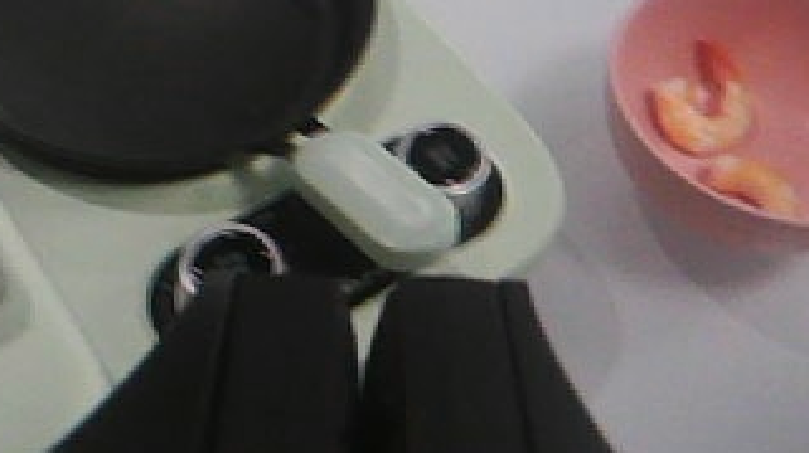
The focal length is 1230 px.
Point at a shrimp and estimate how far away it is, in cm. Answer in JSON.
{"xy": [704, 117], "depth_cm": 53.6}
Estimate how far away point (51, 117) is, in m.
0.439
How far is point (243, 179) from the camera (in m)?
0.430
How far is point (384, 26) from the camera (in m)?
0.488
